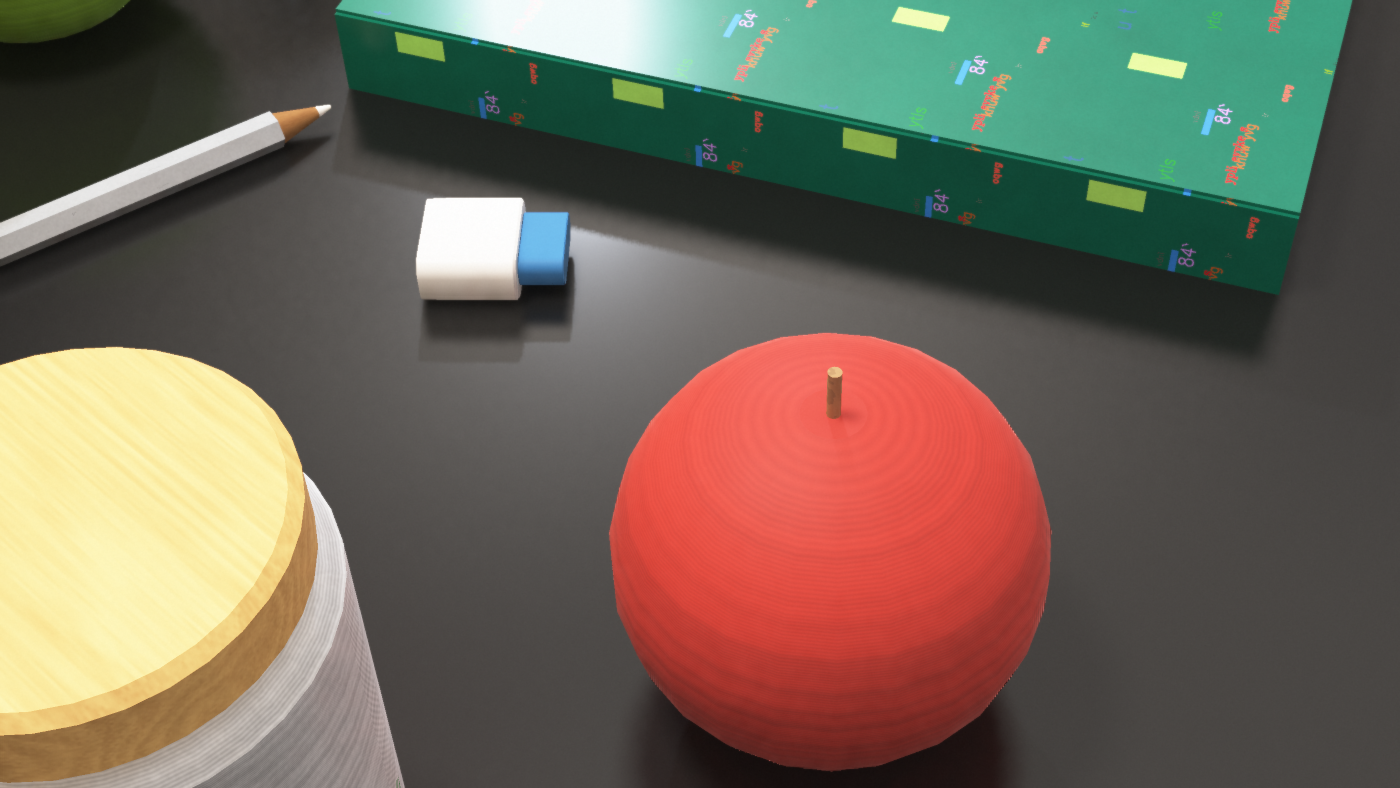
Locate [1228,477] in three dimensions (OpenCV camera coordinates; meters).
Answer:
(0.112, 0.018, 0.422)

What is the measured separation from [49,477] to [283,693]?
0.147 ft

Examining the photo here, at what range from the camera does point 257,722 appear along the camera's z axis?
272 mm

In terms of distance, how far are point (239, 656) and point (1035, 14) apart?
29.9 centimetres

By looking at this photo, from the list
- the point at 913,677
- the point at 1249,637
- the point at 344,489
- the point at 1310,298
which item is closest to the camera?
the point at 913,677

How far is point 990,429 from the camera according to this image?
0.35 m

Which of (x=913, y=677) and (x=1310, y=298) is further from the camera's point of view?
(x=1310, y=298)

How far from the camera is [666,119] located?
0.49 metres

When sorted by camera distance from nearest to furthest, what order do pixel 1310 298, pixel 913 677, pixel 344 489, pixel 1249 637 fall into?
pixel 913 677, pixel 1249 637, pixel 344 489, pixel 1310 298

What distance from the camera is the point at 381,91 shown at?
516 millimetres

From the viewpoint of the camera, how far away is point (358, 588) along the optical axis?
1.340 feet

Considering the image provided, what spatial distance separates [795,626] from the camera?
0.33 metres

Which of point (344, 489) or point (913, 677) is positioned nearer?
point (913, 677)

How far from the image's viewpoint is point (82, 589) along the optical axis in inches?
10.44

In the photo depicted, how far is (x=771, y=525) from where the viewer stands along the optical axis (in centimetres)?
32.9

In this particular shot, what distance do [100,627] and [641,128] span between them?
0.848ft

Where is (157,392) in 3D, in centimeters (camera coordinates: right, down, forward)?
(-7.8, 0.0, 28.9)

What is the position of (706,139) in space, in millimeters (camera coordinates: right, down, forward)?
(2, -62, 487)

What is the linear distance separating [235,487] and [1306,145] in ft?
0.92

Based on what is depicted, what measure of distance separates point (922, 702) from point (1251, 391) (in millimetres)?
142

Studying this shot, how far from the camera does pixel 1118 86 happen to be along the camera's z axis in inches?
18.61

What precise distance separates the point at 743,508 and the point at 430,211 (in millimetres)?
164
